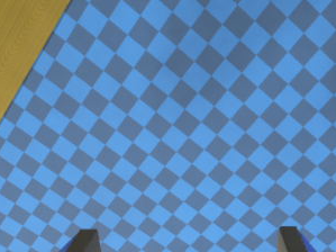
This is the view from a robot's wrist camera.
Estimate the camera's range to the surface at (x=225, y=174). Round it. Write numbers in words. Nineteen centimetres.
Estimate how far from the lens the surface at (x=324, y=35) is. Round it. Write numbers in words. Seventeen centimetres.
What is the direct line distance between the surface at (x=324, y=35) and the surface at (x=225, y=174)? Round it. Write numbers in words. Nine centimetres.
